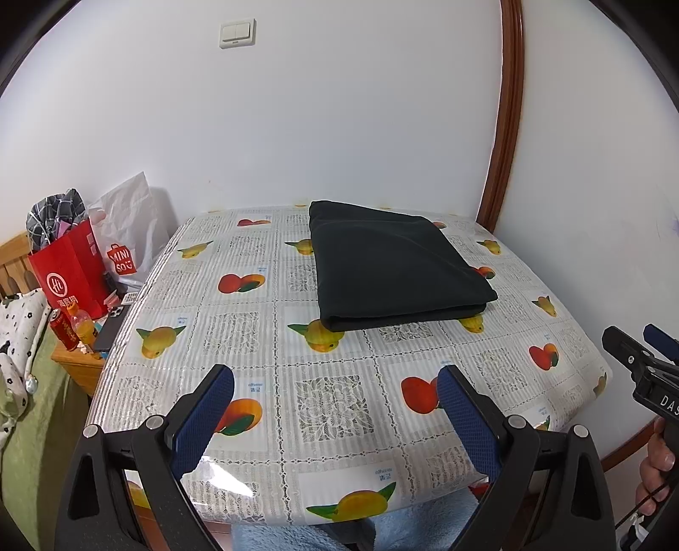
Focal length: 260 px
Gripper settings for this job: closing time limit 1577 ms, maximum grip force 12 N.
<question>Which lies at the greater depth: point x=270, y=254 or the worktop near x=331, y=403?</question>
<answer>Point x=270, y=254.</answer>
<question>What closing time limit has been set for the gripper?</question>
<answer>1577 ms</answer>
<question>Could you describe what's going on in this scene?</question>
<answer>A table with a fruit-patterned cover stands against a pale wall, with a folded dark cloth lying on it. Two gripper fingers with blue pads reach in from the bottom, and a hand holding a black device shows at the right edge. To the left are shopping bags, drinks and part of a bed with a green cover.</answer>
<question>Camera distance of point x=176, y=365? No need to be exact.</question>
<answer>Roughly 289 millimeters.</answer>
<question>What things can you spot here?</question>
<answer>I can see a covered table, a folded dark cloth, a red bag, a white plastic bag, a drink can, a bottle, a light switch, part of a bed, a gripper and a hand holding a black device.</answer>
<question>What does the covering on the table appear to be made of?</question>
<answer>It looks like shiny plastic or vinyl.</answer>
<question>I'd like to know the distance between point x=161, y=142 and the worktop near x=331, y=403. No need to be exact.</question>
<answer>Roughly 746 millimeters.</answer>
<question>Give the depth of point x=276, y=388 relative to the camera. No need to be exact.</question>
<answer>Roughly 283 millimeters.</answer>
